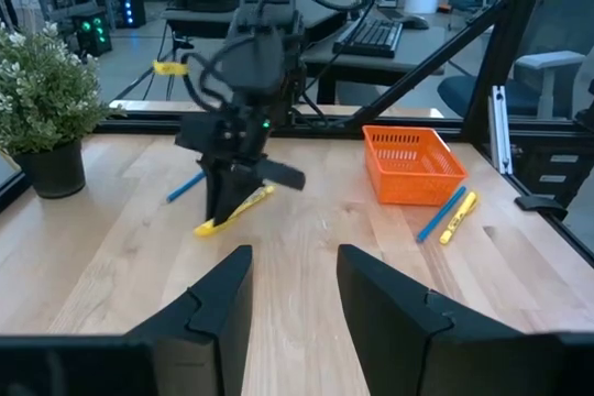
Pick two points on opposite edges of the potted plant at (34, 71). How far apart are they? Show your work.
Real span ≈ 15.6 cm
Edge pixels: (1, 150), (54, 26)
Apparent span = √((54 − 1)² + (150 − 26)²) = 135 px
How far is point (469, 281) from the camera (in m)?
0.377
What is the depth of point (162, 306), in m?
0.347
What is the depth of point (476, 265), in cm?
39.6
